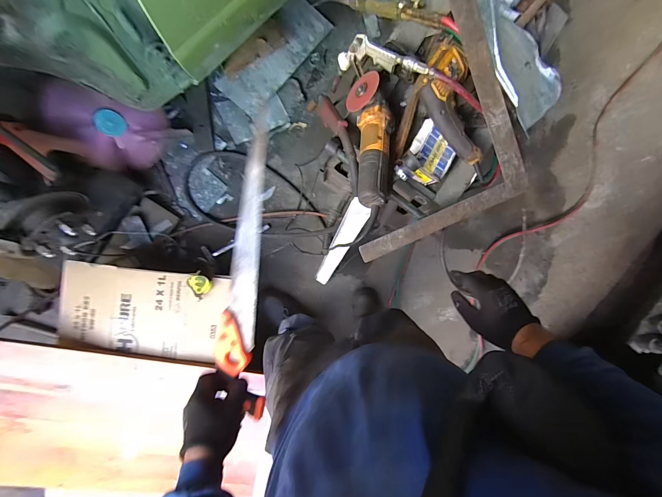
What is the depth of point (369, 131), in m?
0.592
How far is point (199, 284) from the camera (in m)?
1.014
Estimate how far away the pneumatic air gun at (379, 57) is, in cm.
64.7
